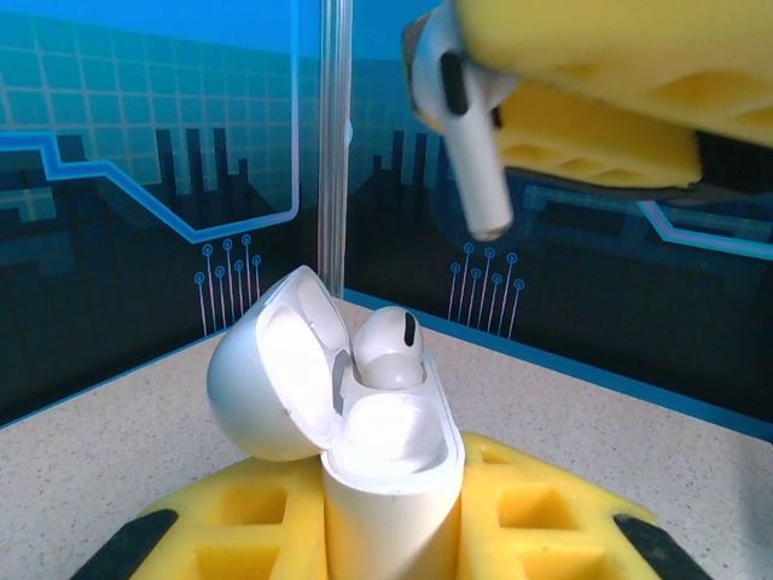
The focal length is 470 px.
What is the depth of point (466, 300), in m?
0.80
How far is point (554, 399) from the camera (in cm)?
60.4
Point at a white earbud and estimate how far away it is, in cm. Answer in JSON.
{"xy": [466, 133], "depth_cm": 5.8}
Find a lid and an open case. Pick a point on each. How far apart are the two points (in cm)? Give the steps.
Lid: pixel (272, 363), depth: about 6.1 cm
Open case: pixel (393, 483), depth: about 6.1 cm
Offset across the image: about 2.2 cm
Depth offset = 6.1 - 6.1 = 0.0 cm
Total distance = sqrt(offset across the image^2 + depth offset^2) = sqrt(2.2^2 + 0.0^2) = 2.2 cm
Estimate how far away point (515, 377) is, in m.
0.65
